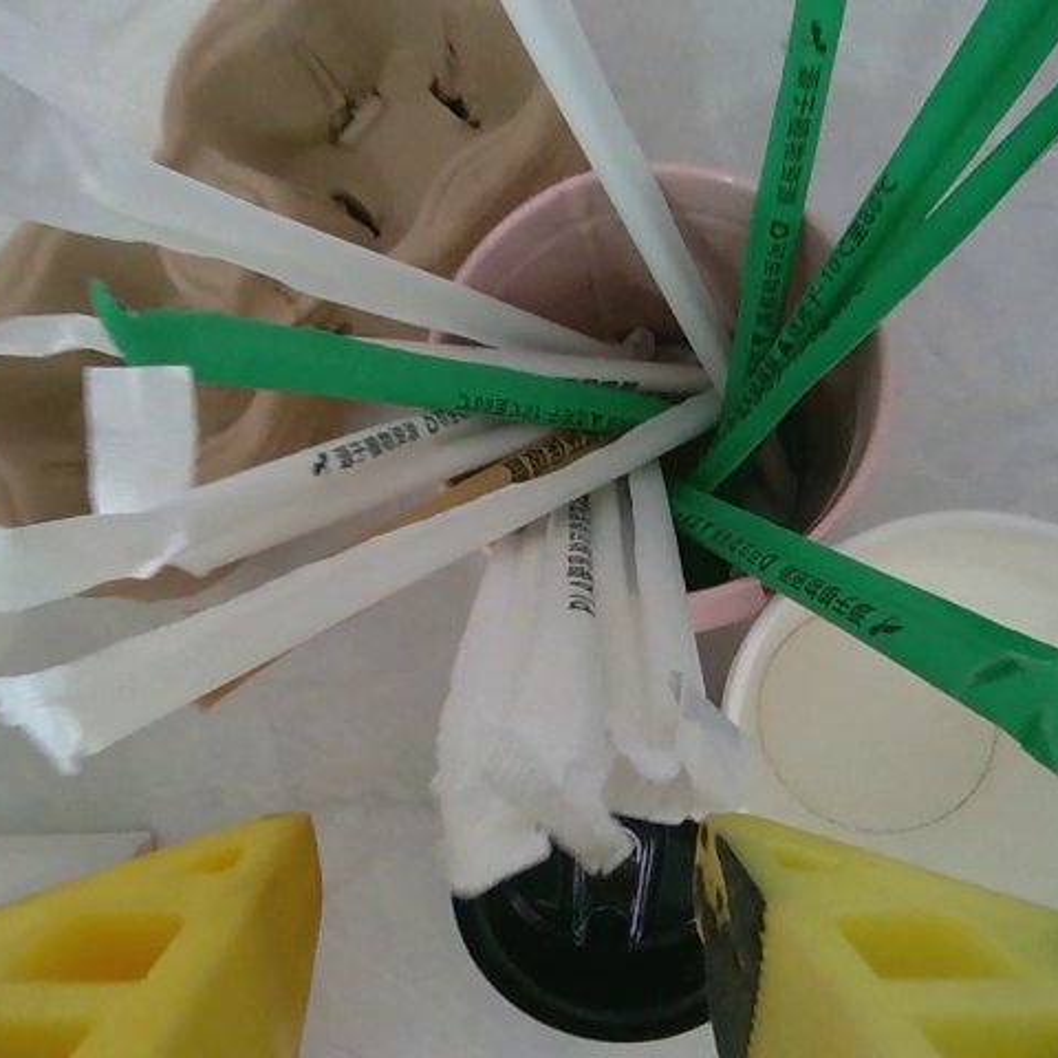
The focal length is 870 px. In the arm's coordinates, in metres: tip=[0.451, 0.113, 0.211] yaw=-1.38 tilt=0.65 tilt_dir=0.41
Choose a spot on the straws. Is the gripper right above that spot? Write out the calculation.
Straws: at (371, 386)
Where the gripper would land: (506, 858)
Error right in the image ≈ -0.033 m
Error up in the image ≈ 0.073 m
Image right, in the arm's axes = (cos(yaw), sin(yaw)) = (cos(-1.38), sin(-1.38)) = (0.190, -0.982)
Image up, in the arm's axes = (-sin(yaw), cos(yaw)) = (0.982, 0.190)
Move = error right × image right + error up × image up = -0.033 × (0.190, -0.982) + 0.073 × (0.982, 0.190) = (0.065, 0.046) m
Target = tip + move = (0.451, 0.113) + (0.065, 0.046) = (0.516, 0.159) m
Distance to move = √(0.065² + 0.046²) = 0.080 m
Lined up (within 0.02 m)? 0.080 ≥ 0.02, so no
